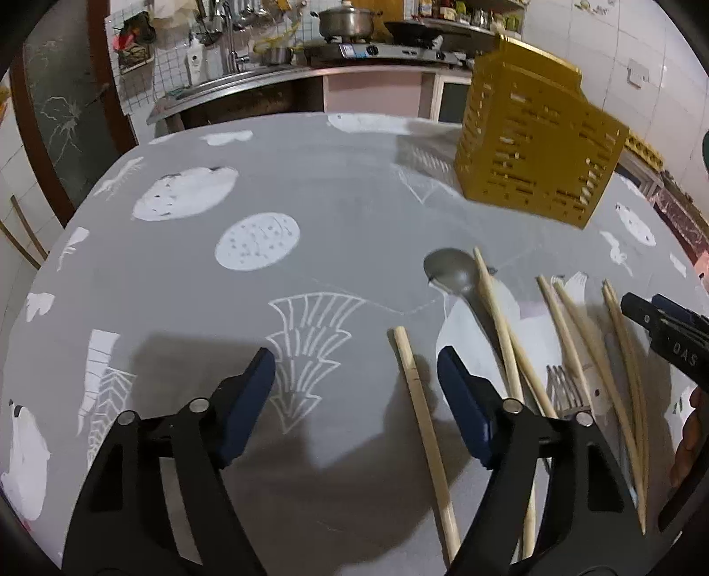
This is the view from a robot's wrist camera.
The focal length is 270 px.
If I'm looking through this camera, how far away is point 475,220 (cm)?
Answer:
~20.6 centimetres.
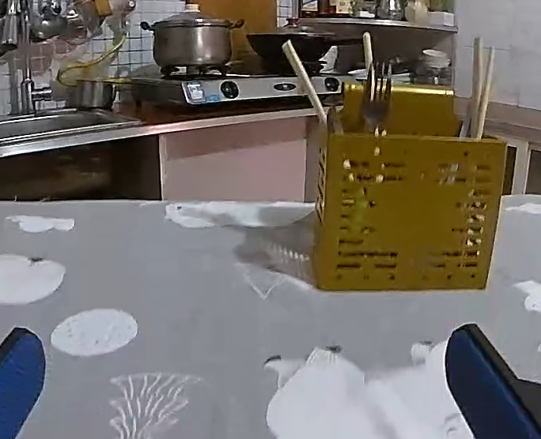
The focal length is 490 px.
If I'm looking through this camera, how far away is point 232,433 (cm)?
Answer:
~24.2 centimetres.
